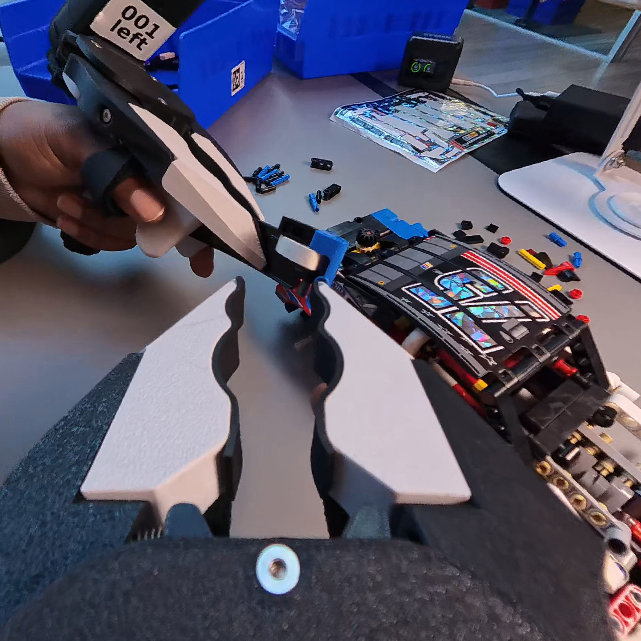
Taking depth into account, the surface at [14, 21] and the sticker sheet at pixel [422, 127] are 46.3 cm apart.
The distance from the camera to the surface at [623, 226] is 35.6 cm.
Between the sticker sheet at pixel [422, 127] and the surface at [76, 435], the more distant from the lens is the sticker sheet at pixel [422, 127].
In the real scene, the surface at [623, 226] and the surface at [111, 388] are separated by 43.2 cm, point to point.
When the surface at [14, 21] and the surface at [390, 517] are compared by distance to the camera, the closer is the surface at [390, 517].
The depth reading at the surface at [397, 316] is 18.1 cm.
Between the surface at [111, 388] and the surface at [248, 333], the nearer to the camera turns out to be the surface at [111, 388].
